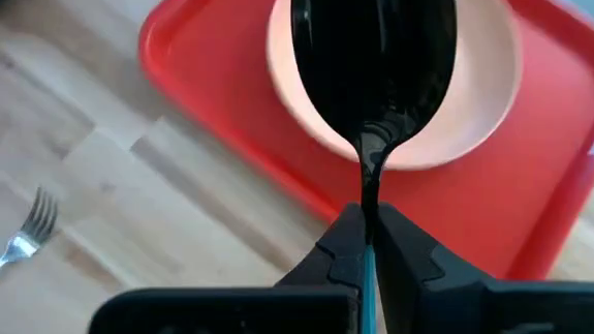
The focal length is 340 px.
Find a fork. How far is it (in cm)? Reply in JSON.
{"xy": [31, 237], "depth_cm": 29.5}
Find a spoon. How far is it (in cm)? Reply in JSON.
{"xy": [375, 18], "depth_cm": 9.3}
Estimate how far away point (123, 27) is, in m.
0.348
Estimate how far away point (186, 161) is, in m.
0.322
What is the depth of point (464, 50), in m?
0.363
